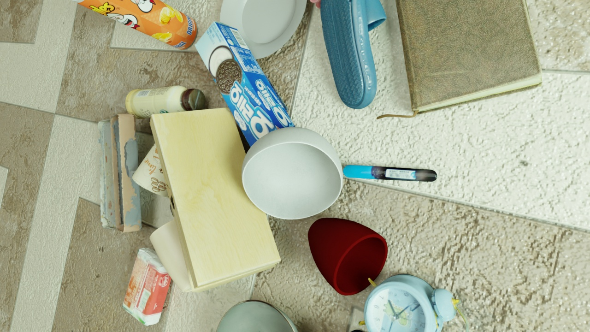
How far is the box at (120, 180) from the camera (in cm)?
80.5
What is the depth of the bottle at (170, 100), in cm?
76.3
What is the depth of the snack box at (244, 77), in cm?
64.9
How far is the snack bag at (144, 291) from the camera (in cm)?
75.3
